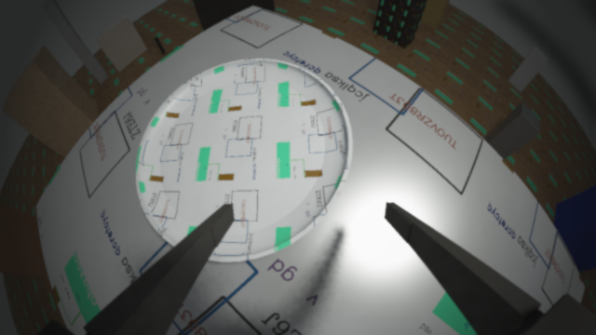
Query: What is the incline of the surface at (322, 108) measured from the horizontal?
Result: Approximately 24 degrees.
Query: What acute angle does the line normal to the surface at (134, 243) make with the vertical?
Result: Approximately 0 degrees.
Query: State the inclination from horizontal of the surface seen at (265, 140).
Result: Approximately 0 degrees.
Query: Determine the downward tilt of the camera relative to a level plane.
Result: Approximately 66 degrees.
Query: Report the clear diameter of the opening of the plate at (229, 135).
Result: Approximately 250 mm.
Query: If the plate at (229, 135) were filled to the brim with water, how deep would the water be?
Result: Approximately 17 mm.
